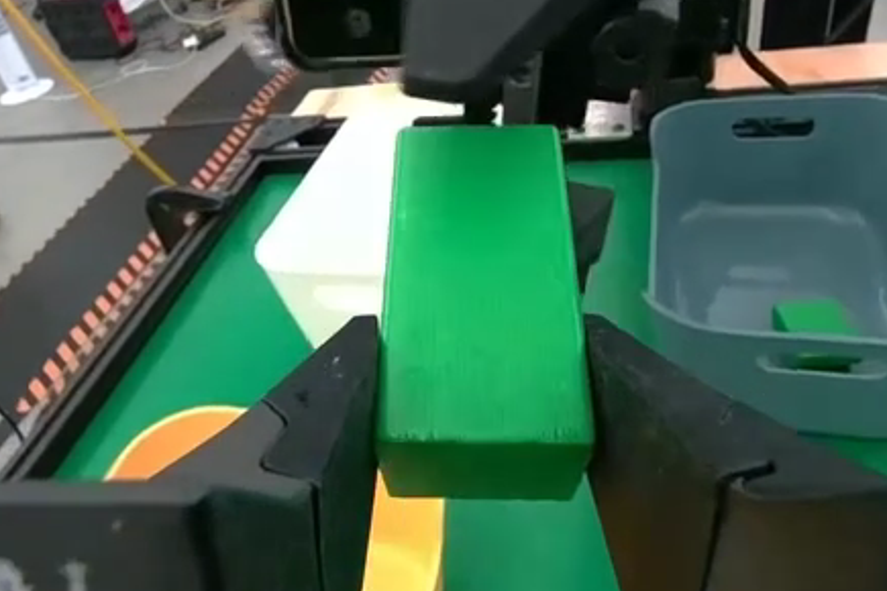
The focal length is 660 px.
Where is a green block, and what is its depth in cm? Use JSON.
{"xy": [484, 398], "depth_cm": 9.1}
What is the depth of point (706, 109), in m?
0.405
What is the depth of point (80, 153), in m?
2.764
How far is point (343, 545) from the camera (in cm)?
7.4
